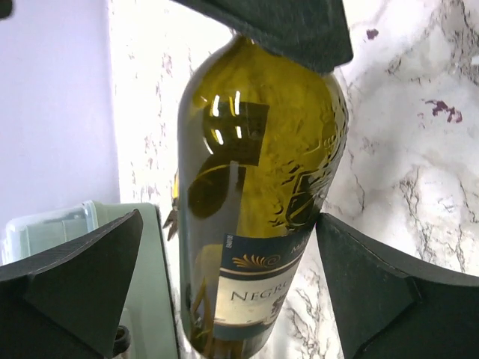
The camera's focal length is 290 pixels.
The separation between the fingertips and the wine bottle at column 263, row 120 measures 6.5 cm.
